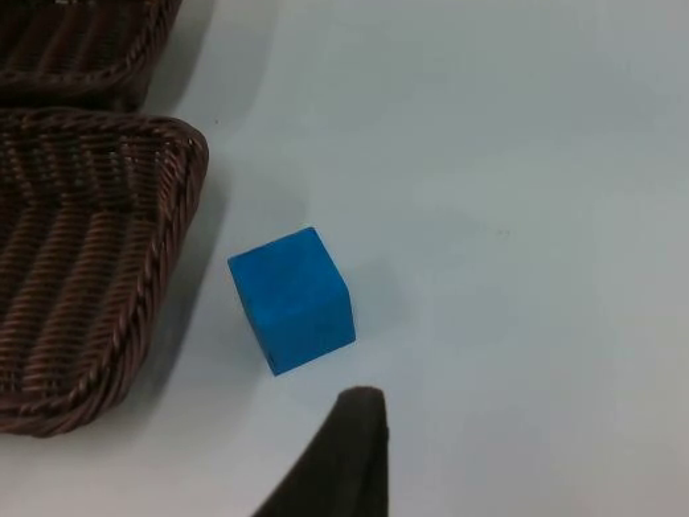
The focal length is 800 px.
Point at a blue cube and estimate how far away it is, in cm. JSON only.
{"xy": [292, 299], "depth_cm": 40.6}
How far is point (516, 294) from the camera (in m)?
0.466
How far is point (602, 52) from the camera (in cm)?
60.5
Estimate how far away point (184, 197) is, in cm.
43.4
